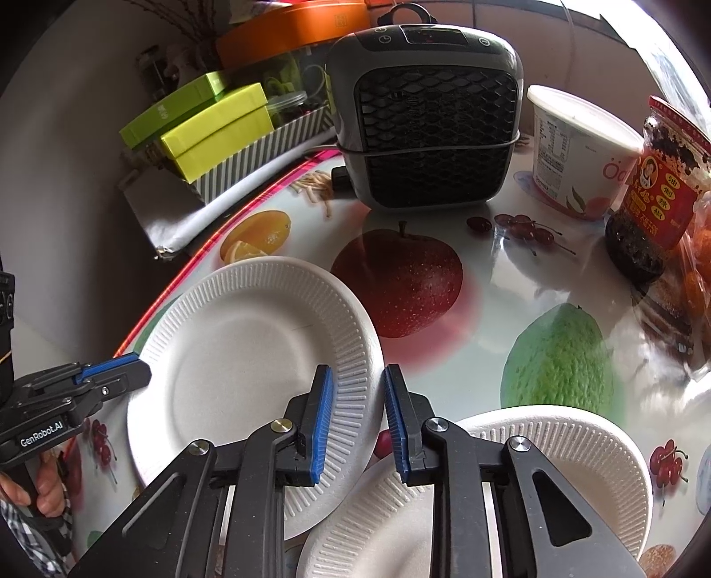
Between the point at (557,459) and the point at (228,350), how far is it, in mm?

Roughly 186 mm.

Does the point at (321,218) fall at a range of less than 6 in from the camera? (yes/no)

No.

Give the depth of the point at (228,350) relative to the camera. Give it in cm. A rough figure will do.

I'd say 16 cm.

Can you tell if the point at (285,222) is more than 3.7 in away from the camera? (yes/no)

Yes.

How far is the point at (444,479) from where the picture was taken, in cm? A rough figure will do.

The camera is 6 cm from the point at (444,479).

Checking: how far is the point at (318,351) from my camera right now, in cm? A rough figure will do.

Close to 14 cm.

